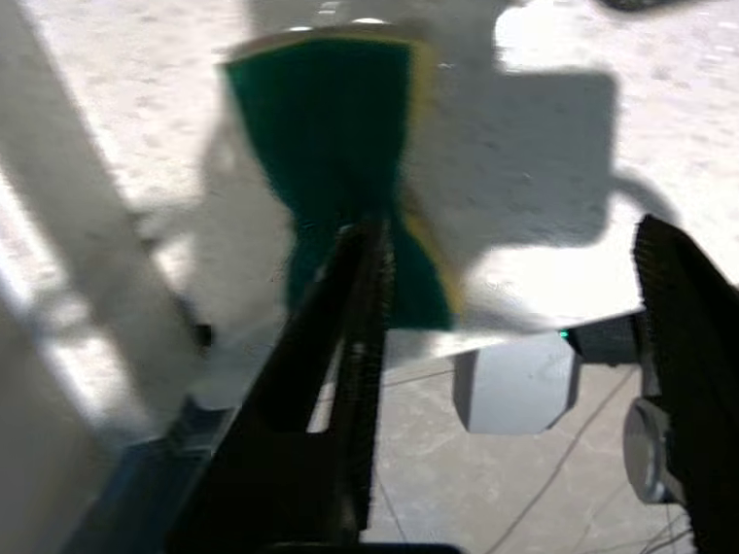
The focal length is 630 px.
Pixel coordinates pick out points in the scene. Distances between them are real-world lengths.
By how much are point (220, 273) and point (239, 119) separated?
5.6 centimetres

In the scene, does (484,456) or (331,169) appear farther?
(484,456)

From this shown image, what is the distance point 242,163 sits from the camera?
8.25 inches

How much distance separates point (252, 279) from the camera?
22.9 cm

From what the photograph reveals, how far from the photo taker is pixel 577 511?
1283 millimetres

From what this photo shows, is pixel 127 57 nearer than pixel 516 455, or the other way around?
pixel 127 57

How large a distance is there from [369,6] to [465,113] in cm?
4.2

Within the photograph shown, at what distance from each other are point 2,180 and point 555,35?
0.156 metres

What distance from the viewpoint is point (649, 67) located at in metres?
0.180

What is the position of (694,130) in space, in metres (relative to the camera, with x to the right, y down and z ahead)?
(0.103, -0.047, 0.186)

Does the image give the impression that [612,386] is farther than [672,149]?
Yes

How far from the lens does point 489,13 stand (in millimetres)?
180

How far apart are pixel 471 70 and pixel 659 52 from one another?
5.7 centimetres

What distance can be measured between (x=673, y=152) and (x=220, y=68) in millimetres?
144

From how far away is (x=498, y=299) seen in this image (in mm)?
221

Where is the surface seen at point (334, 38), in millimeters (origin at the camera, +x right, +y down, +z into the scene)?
(-10, -71, 189)

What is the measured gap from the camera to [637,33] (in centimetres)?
17.7

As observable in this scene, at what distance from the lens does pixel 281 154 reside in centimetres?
20.3

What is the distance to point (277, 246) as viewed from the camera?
0.222 metres

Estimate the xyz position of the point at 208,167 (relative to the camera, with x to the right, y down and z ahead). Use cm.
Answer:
(-5.1, -3.5, 21.2)
